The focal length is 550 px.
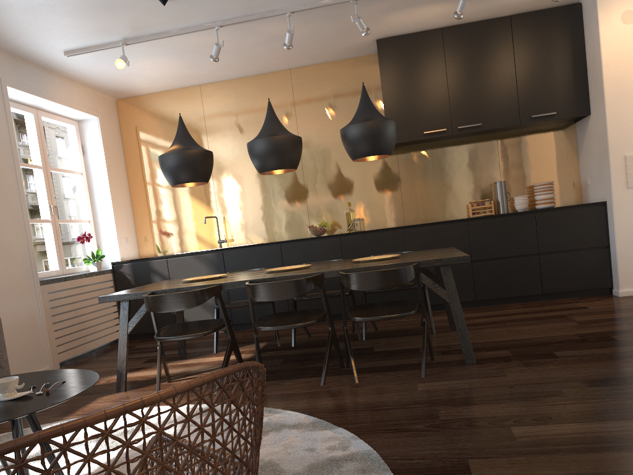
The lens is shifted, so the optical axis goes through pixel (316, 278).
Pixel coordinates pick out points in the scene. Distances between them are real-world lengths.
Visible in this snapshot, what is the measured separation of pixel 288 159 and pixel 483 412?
7.33 ft

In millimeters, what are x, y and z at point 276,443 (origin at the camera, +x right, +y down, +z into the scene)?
(-183, 744, 2474)

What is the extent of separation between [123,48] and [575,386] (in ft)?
15.0

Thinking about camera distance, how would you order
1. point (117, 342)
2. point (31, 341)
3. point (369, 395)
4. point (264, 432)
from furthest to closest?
point (117, 342) → point (31, 341) → point (369, 395) → point (264, 432)

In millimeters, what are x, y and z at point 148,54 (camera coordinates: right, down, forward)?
(-1587, -2115, 5168)

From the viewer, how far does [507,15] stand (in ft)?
17.4

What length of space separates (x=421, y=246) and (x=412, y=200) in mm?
856

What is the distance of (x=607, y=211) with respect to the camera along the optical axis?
5113 millimetres

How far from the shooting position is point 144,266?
5.90 metres

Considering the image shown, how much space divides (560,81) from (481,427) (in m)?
4.19

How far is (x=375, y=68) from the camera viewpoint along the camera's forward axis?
600 cm

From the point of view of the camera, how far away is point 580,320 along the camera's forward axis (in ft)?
14.0

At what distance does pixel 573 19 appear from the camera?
5.21 m

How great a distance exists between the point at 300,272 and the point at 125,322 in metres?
1.28

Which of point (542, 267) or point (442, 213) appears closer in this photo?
point (542, 267)

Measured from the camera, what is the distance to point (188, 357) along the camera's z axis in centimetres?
474

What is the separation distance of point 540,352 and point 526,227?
6.87 feet

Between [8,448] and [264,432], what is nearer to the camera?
[8,448]

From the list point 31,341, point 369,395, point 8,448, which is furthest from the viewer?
point 31,341

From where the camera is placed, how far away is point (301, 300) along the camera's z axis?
4706mm

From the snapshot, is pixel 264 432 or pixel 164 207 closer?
pixel 264 432

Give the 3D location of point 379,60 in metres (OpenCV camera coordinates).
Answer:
(0.64, -2.20, 5.52)

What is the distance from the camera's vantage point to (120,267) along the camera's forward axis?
5.95 metres
